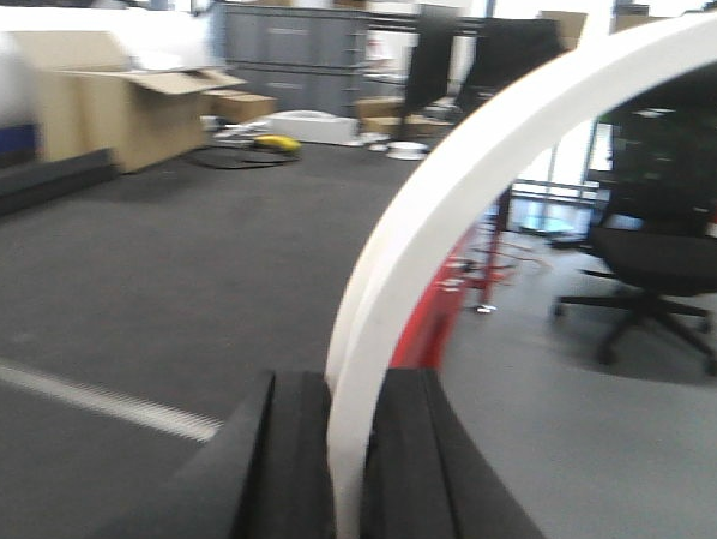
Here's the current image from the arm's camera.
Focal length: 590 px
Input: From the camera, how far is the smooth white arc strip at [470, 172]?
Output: About 0.09 m from the camera.
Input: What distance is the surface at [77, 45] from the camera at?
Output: About 1.53 m.
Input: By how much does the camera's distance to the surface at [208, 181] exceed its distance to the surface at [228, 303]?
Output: Roughly 0.57 m farther from the camera.
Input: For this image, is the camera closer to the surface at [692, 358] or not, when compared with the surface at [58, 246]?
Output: no
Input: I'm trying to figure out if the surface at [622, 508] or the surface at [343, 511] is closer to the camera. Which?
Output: The surface at [343, 511] is the nearer one.
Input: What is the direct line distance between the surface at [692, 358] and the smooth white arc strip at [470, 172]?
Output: I'd say 2.56 m.
